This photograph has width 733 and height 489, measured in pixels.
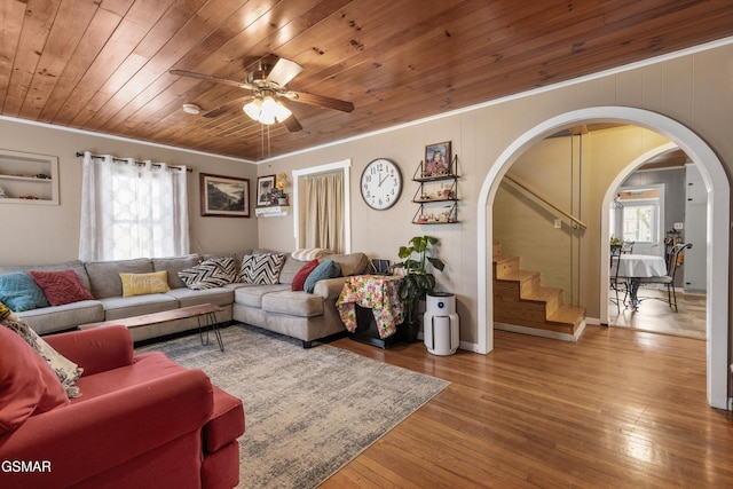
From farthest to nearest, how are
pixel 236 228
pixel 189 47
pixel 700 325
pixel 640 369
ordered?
pixel 236 228
pixel 700 325
pixel 640 369
pixel 189 47

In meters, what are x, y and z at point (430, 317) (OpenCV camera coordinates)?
(0.62, 0.72, 3.38)

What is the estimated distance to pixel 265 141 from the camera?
15.2 ft

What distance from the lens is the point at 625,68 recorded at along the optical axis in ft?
8.46

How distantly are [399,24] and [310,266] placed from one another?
2.78 meters

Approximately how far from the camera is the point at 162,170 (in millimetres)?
4695

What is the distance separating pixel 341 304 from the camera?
12.4ft

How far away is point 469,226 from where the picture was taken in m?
3.49

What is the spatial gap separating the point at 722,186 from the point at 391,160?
9.18 feet

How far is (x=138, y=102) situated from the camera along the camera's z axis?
125 inches

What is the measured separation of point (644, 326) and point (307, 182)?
4.82m

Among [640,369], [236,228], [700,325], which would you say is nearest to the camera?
[640,369]

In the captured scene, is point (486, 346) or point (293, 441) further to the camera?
point (486, 346)

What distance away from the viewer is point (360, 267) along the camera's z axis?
4.18 metres

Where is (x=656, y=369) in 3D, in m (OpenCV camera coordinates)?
(2.47, 1.06, 2.94)

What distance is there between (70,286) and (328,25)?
3608 mm

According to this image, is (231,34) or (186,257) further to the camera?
(186,257)

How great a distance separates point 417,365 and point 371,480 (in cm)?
149

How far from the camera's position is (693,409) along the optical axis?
7.50 feet

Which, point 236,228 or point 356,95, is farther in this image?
point 236,228

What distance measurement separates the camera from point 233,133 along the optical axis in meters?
4.21

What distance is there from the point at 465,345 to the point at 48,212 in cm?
483

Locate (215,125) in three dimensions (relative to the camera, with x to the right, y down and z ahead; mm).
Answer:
(-1688, -1335, 3865)
